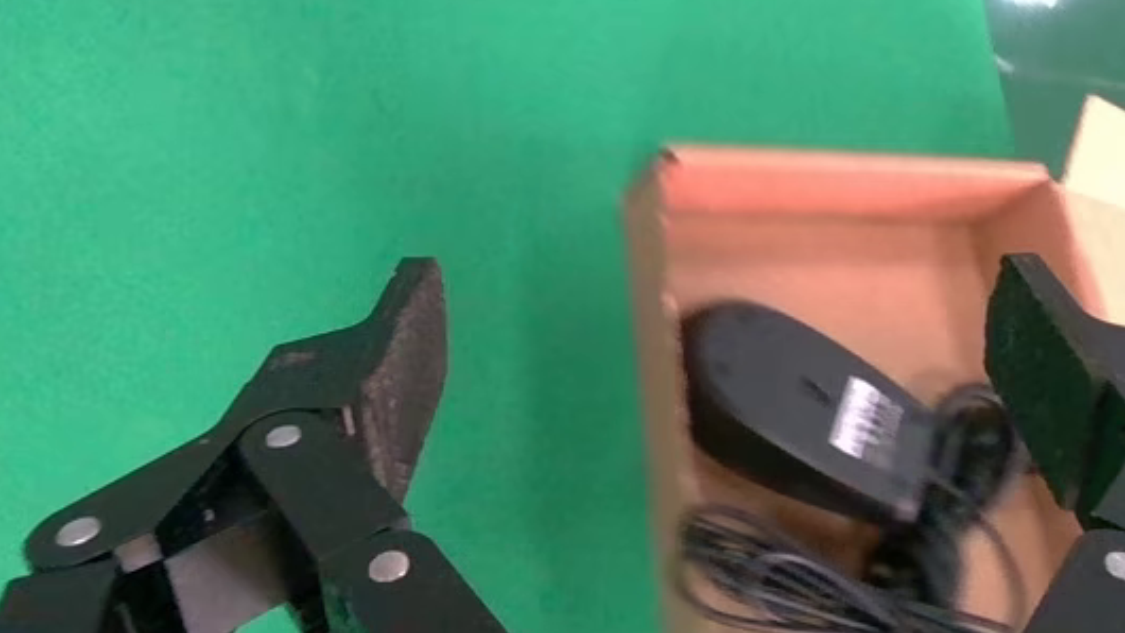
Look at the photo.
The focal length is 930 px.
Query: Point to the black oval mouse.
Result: (790, 402)
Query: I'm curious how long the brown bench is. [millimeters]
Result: Not found.
